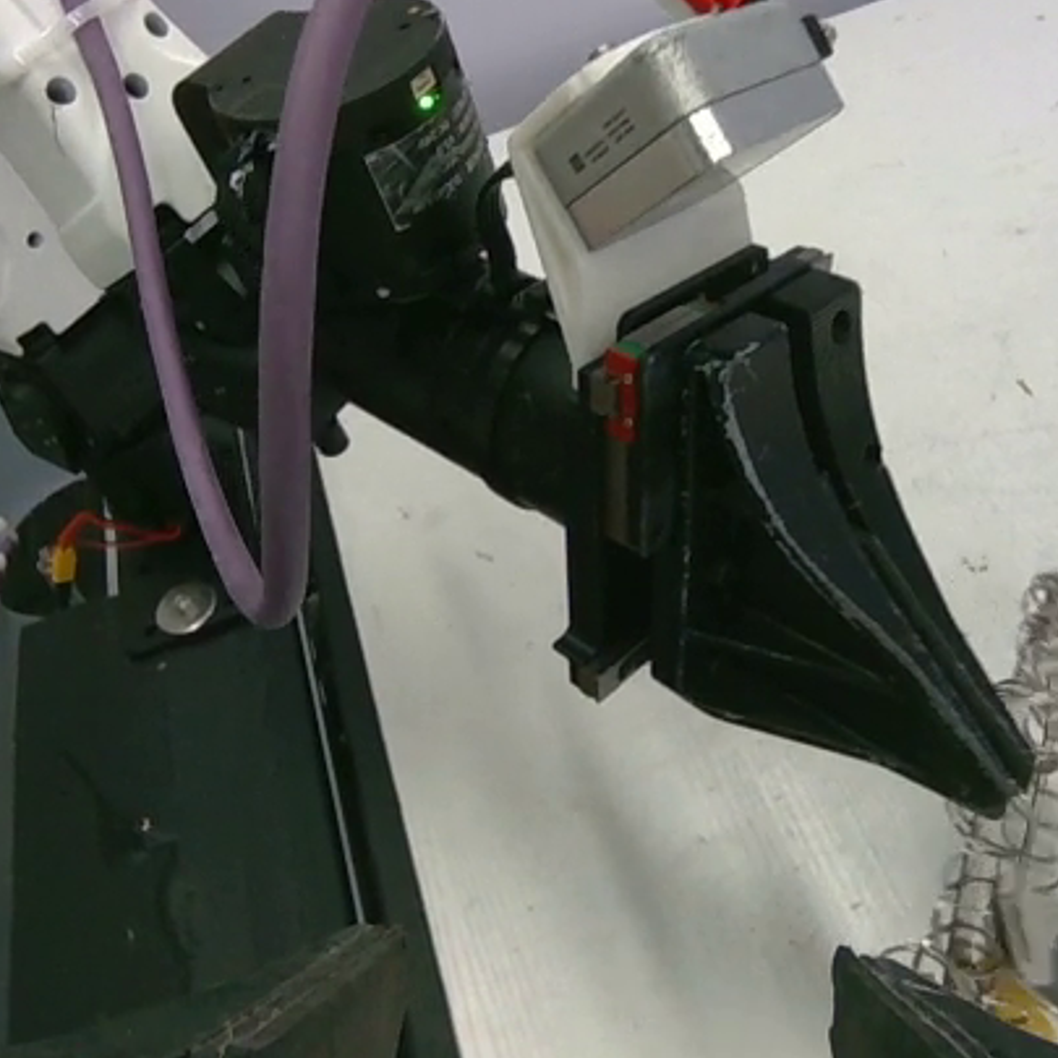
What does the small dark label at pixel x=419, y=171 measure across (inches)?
0.7 inches.

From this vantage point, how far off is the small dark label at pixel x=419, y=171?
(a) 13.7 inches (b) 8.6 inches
b

